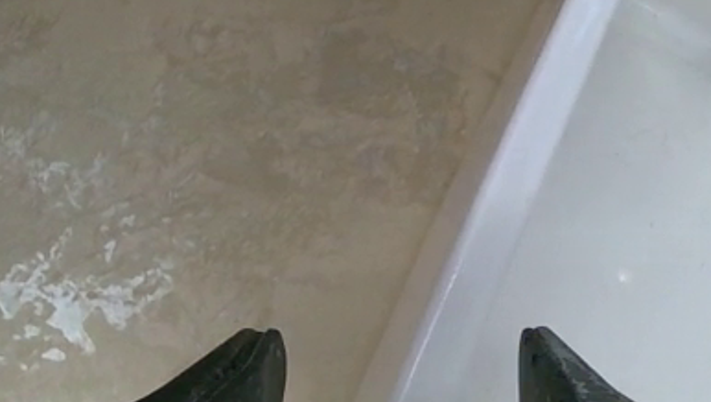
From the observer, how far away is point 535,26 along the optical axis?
0.398 m

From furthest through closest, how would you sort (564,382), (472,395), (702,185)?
(702,185), (472,395), (564,382)

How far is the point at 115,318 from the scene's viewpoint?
33.5 cm

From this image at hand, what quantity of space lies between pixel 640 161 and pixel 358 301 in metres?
0.161

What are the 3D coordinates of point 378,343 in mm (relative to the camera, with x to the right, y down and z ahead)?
(11, 63, 351)

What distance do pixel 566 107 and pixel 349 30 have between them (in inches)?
8.08

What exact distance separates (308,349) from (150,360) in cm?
6.5

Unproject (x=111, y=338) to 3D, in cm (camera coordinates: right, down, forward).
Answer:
(-9.8, 5.6, 33.3)

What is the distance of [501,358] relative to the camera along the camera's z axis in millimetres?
357

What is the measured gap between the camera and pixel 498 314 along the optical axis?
361 millimetres

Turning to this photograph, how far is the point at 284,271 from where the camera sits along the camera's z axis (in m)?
0.351

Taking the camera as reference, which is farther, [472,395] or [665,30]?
[665,30]

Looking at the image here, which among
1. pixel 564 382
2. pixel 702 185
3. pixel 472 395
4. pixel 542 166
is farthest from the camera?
pixel 702 185

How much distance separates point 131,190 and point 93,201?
16mm

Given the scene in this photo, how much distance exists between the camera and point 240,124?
361mm

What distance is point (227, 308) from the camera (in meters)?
0.343

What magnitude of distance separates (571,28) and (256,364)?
0.393ft

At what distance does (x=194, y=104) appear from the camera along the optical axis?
0.359m

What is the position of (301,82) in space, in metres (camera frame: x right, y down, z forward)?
(-0.024, -0.054, 0.370)

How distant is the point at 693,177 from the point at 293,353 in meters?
0.220

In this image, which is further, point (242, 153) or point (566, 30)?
point (242, 153)

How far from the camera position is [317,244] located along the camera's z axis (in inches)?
13.99

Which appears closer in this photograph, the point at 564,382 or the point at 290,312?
the point at 564,382
